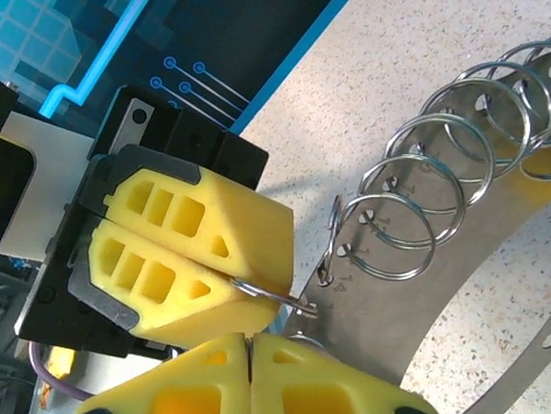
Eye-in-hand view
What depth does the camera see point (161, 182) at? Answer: 0.135 m
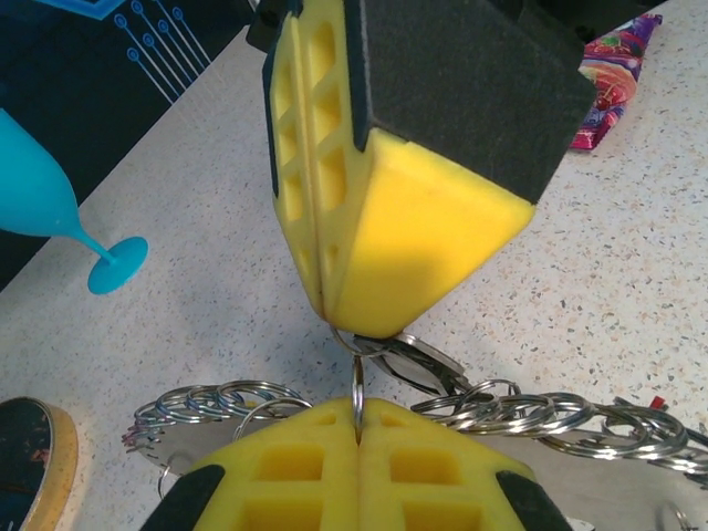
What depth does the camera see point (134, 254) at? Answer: 0.450 m
